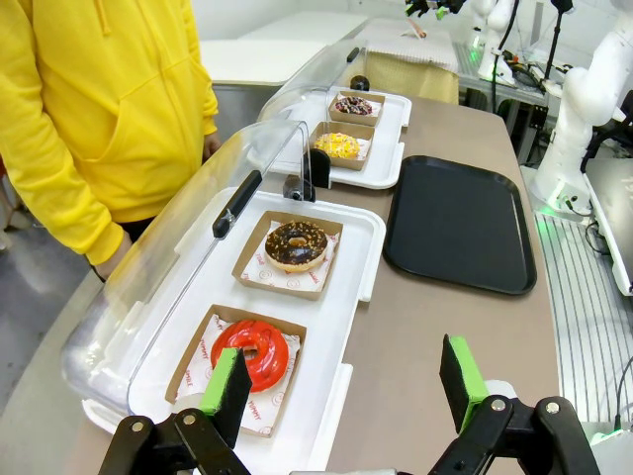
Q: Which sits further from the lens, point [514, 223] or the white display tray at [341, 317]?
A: point [514, 223]
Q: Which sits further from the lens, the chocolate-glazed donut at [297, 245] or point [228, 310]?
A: the chocolate-glazed donut at [297, 245]
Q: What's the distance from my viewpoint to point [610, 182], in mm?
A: 822 millimeters
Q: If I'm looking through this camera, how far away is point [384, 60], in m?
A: 1.459 meters
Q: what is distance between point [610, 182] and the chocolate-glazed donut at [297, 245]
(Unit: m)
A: 0.979 meters
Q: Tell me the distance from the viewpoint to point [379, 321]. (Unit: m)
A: 0.479 meters
